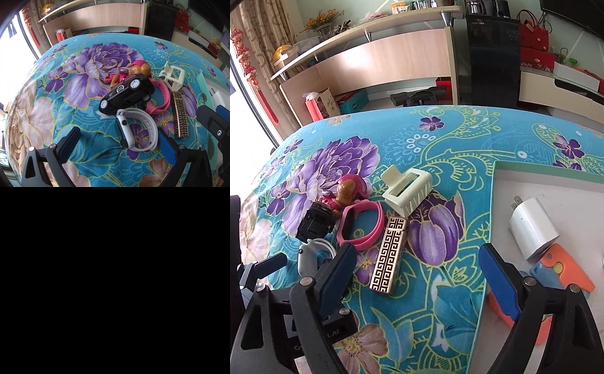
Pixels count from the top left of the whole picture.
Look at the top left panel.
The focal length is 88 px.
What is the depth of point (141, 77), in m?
0.086
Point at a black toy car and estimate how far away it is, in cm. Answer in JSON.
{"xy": [126, 93], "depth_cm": 9.5}
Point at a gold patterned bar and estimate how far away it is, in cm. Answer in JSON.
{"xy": [179, 115], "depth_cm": 10.9}
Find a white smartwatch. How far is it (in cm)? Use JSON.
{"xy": [135, 129], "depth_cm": 11.4}
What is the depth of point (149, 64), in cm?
17.5
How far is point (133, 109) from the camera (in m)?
0.109
